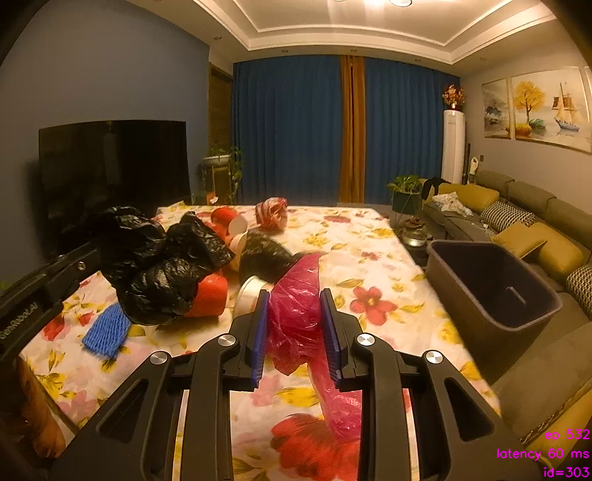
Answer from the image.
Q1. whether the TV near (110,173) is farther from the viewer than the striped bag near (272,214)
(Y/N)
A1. Y

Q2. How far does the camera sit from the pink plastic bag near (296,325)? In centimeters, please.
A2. Approx. 11 cm

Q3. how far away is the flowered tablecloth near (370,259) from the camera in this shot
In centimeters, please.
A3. Approx. 42 cm

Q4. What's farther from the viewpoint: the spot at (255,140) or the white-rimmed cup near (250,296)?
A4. The spot at (255,140)

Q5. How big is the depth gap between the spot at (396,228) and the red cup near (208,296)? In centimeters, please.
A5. Approx. 96 cm

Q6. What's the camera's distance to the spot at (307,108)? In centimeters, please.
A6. Approx. 290 cm

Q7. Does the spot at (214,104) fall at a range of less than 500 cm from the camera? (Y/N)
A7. Y

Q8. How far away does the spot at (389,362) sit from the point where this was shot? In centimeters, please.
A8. Approx. 6 cm

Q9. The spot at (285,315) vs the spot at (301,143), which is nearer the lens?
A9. The spot at (285,315)

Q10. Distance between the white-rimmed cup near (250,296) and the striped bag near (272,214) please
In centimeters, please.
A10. Approx. 33 cm

